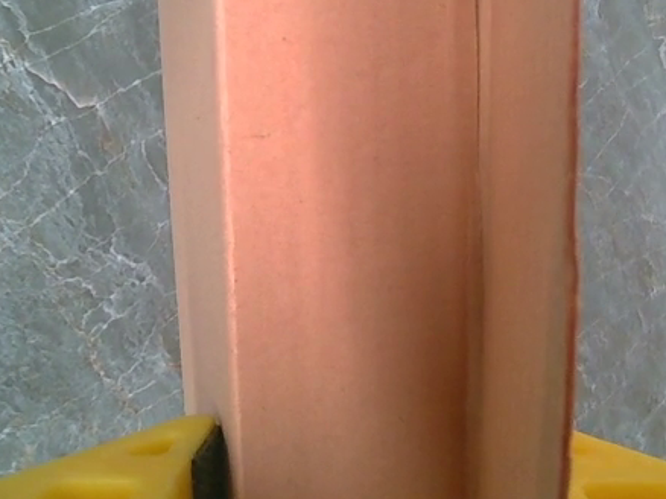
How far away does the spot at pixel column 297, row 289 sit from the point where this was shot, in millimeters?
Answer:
78 millimeters
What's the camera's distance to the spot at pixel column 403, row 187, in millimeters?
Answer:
77 millimeters
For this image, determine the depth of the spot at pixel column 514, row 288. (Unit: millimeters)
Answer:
67 millimeters
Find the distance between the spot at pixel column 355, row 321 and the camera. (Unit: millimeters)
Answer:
79 millimeters
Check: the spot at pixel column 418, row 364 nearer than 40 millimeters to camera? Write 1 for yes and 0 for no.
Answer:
0
